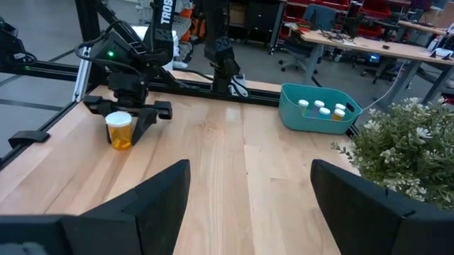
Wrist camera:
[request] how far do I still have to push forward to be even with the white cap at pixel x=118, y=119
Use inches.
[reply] 12.5 inches.
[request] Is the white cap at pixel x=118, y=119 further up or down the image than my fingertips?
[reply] Up.
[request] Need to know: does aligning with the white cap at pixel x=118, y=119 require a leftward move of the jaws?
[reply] Yes.
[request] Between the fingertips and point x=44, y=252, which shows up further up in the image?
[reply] The fingertips.
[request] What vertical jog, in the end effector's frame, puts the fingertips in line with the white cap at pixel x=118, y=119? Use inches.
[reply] 3.1 inches down.
